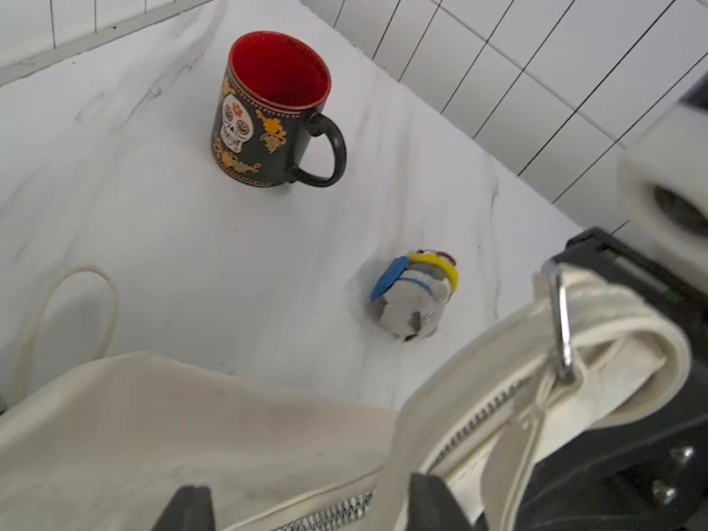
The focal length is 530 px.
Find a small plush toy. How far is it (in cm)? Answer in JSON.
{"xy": [415, 294], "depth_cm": 47.7}
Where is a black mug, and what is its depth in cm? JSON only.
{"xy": [271, 113], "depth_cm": 46.6}
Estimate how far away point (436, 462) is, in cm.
12.3
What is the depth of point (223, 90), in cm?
49.2
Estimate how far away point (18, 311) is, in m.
0.410
